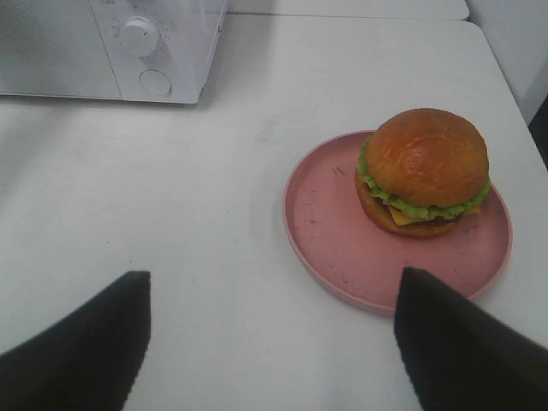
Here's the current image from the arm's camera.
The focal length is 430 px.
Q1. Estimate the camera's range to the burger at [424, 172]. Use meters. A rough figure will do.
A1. about 0.36 m

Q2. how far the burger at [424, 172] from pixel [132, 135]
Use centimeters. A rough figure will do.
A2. about 33 cm

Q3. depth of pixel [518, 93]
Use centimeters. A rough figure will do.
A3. about 55 cm

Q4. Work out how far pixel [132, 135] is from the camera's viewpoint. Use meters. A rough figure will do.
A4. about 0.51 m

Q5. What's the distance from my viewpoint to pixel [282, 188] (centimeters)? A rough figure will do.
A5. about 46 cm

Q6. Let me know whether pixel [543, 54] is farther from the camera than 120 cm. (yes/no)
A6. no

